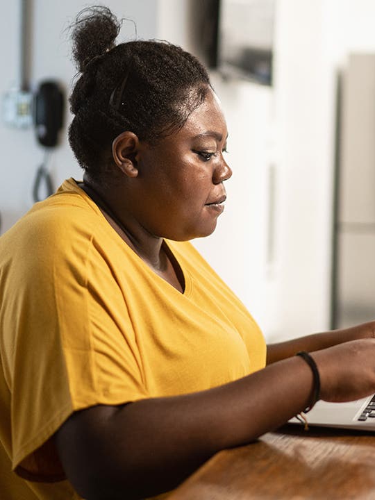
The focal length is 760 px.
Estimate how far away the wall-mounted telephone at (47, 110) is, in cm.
235.7
